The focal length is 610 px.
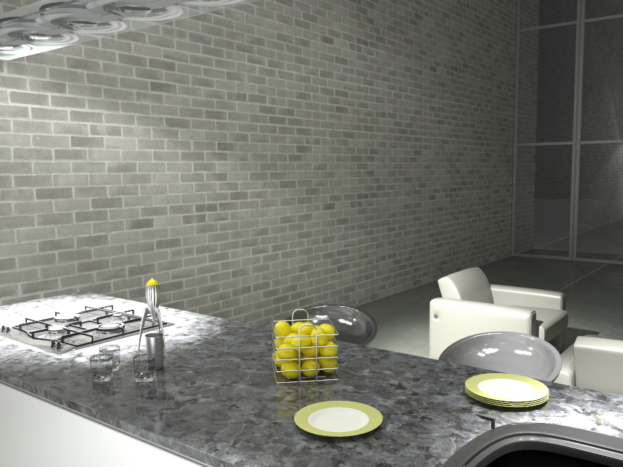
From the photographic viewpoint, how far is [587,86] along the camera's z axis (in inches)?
396

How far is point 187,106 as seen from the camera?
5003 mm

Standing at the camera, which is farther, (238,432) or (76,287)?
(76,287)

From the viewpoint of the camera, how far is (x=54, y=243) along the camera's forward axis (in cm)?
416

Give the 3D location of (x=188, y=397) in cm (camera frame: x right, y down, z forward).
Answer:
(-34, 45, 169)

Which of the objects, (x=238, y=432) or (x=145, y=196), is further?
(x=145, y=196)

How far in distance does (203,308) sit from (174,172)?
1.19 meters

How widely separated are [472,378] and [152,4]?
1.34 metres

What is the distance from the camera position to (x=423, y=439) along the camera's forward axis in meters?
1.40

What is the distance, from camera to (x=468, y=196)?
9.49 meters

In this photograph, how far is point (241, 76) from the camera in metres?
5.47

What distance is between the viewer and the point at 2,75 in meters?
3.83

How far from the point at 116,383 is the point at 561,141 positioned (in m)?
10.1

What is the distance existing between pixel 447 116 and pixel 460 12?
1.57 meters

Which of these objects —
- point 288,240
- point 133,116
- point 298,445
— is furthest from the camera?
point 288,240

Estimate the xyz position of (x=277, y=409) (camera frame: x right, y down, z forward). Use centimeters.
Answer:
(-9, 46, 159)

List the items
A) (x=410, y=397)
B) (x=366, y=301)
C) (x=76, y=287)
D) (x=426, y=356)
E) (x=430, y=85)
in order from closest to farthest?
(x=410, y=397) < (x=76, y=287) < (x=426, y=356) < (x=366, y=301) < (x=430, y=85)

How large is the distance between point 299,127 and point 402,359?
442cm

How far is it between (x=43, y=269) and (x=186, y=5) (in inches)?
118

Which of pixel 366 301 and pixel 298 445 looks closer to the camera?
pixel 298 445

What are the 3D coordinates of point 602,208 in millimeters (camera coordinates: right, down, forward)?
(4831, -412, 10083)

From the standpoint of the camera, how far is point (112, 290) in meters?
4.54

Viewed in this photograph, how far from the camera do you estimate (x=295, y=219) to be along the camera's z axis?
618cm
